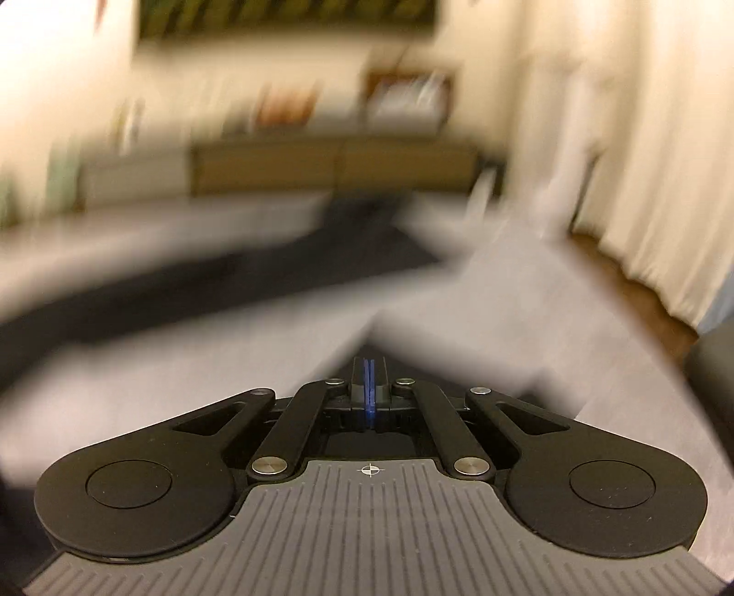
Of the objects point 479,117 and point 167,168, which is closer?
point 167,168

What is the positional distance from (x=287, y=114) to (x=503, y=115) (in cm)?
111.4

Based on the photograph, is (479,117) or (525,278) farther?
(479,117)

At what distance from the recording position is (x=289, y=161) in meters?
1.210

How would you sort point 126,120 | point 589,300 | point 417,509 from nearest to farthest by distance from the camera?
1. point 417,509
2. point 589,300
3. point 126,120

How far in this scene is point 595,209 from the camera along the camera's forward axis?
1.501 meters

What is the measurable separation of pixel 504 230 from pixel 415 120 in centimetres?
92.2

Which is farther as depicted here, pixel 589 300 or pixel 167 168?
pixel 167 168

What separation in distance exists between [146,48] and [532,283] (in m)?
1.763

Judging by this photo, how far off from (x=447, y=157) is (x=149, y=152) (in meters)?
1.225

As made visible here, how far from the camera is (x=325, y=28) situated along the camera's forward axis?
112.7 centimetres

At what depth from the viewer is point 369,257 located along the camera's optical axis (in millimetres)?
383

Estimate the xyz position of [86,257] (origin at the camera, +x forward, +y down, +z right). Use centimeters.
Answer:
(37.7, -5.4, -43.3)

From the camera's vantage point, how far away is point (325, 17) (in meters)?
1.088

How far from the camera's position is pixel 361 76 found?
1.363 m

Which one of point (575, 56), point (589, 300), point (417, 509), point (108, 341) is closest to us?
point (417, 509)

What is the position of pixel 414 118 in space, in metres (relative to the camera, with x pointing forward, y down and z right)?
(1.176, -0.667, 0.148)

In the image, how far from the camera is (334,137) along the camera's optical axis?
1.183 meters

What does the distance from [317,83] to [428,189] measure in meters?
0.724

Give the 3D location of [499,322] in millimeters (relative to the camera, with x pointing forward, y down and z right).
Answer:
(300, 26, 114)

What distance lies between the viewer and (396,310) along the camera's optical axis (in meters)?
0.312

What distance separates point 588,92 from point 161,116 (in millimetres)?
1991

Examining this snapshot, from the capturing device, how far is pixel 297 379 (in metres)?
0.242
